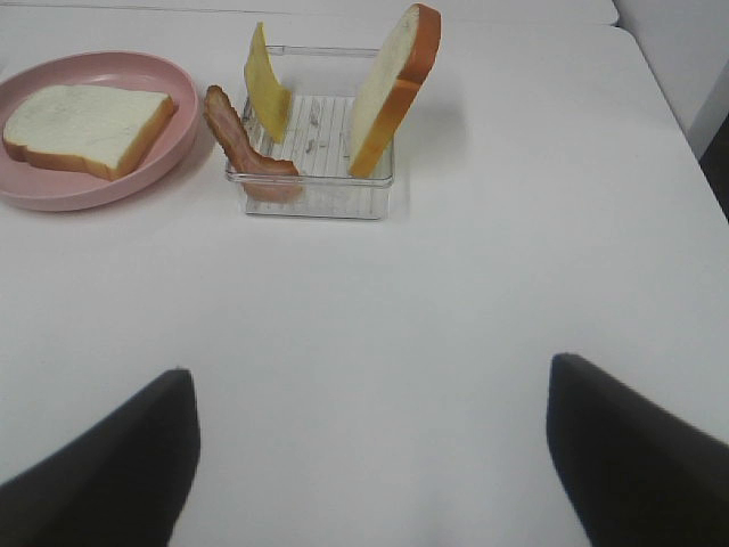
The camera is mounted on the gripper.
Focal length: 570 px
> What's the camera's distance to the bacon strip? Reply in plain English.
Seen from the camera, the bacon strip lies at a depth of 437 mm.
> State whether the bacon strip appears left or right of the gripper. Reply in plain English.
To center on the bacon strip, the arm must translate left.
